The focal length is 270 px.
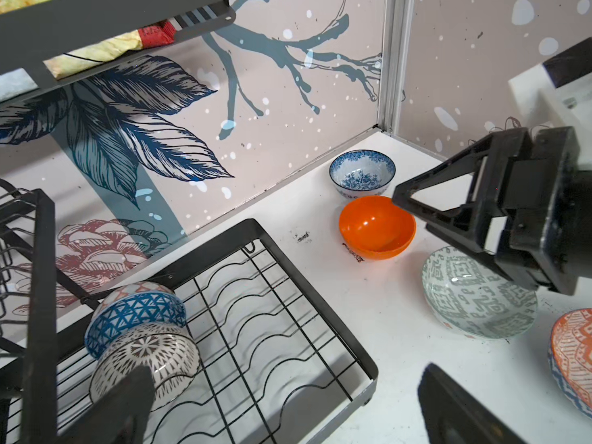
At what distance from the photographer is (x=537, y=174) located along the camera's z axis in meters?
0.149

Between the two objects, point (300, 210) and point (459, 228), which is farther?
point (300, 210)

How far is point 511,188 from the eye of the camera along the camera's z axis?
156mm

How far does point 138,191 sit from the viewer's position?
18.84 inches

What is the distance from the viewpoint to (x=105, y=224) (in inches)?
18.51

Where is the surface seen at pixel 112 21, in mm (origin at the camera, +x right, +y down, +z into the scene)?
(-161, -164, 229)

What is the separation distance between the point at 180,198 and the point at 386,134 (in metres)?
0.538

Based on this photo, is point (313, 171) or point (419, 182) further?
point (313, 171)

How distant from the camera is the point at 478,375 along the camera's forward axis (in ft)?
1.074

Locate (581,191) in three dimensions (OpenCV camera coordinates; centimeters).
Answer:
(15.1, -1.5, 15.2)

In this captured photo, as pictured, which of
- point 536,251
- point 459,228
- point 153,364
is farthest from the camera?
point 153,364

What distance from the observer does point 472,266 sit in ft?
1.261

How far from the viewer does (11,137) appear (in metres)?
0.347

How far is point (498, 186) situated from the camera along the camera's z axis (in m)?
0.158

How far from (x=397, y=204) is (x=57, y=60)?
31.1cm

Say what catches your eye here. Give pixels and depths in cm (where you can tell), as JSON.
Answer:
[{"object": "blue-flowered bowl", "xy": [362, 177], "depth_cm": 56.1}, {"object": "grey-green bowl", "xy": [480, 290], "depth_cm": 37.8}, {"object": "white table", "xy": [379, 328], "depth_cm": 37.5}, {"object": "white lattice bowl", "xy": [149, 357]}, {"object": "glossy orange bowl", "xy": [378, 228], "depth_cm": 45.4}, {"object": "blue triangle bowl", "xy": [136, 316], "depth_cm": 32.1}]

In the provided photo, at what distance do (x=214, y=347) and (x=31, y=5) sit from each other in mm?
365

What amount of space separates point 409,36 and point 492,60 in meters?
0.178
